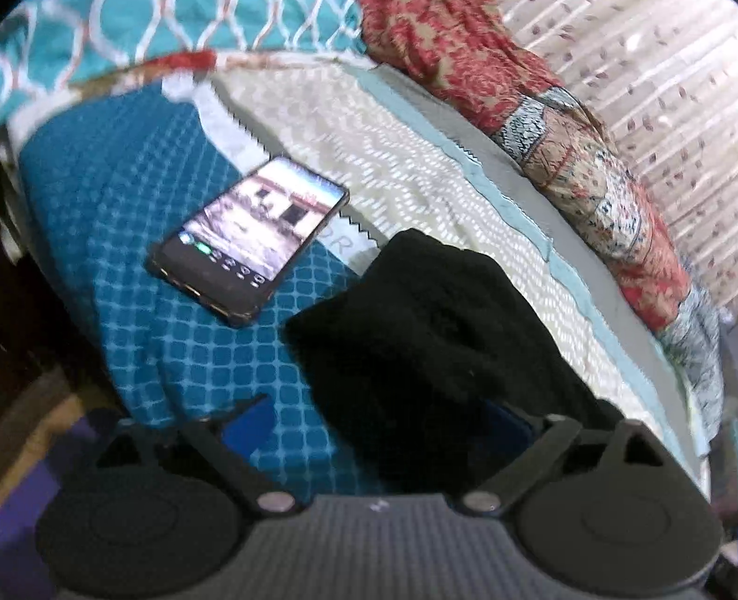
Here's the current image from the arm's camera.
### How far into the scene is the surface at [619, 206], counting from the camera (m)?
Approximately 0.586 m

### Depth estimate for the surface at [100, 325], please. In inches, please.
Approximately 5.4 in

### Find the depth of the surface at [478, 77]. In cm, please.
Approximately 55.4 cm

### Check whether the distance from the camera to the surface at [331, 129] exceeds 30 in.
No

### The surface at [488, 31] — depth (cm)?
Approximately 69.4 cm

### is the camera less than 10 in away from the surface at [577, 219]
No

